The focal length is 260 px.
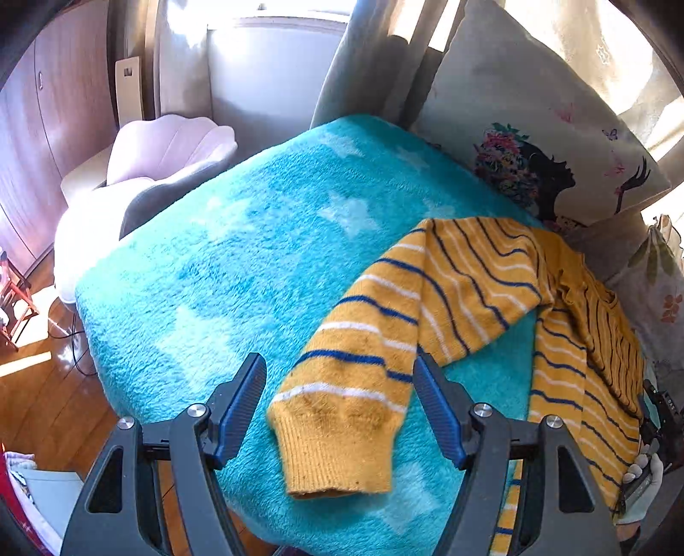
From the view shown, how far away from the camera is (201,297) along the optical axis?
0.156 meters

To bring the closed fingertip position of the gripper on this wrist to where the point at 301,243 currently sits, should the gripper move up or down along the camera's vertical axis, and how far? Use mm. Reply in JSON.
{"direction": "up", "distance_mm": 68}

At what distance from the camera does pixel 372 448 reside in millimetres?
118

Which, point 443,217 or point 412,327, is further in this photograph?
point 443,217

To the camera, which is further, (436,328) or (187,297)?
(436,328)

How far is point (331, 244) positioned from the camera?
0.677ft

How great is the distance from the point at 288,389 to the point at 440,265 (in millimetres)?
164

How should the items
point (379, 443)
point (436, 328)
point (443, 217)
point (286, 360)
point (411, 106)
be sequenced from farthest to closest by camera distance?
point (411, 106) → point (443, 217) → point (436, 328) → point (286, 360) → point (379, 443)

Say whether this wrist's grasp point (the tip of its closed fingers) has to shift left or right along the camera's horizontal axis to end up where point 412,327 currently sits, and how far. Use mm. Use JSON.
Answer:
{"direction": "right", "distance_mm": 49}

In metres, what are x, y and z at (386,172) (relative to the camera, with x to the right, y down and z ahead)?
(0.054, -0.133, 0.282)

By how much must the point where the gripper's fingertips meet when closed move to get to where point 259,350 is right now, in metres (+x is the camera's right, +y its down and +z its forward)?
(-0.048, 0.003, 0.019)

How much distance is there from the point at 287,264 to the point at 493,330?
16.6 centimetres

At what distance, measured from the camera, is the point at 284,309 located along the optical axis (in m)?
0.167

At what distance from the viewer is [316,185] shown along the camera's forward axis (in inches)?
9.35

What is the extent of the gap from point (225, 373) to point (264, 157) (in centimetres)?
21.2

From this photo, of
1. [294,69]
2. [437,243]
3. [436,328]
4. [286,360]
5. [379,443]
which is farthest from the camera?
[294,69]

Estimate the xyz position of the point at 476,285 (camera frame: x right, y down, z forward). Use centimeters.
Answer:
(11.7, -0.1, 20.3)

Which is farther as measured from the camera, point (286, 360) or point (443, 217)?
point (443, 217)

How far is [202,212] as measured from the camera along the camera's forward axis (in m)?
0.191

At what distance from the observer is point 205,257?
0.171 m

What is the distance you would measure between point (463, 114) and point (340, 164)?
20.2 cm

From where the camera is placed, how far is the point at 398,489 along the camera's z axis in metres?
0.120

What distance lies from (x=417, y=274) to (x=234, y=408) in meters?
0.155

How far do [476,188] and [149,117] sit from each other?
102.1cm

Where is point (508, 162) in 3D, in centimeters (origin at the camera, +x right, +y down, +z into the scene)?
(23.7, -17.5, 28.3)

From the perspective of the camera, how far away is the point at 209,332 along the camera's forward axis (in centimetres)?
14.5

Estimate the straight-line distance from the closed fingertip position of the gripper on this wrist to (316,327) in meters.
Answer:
0.040
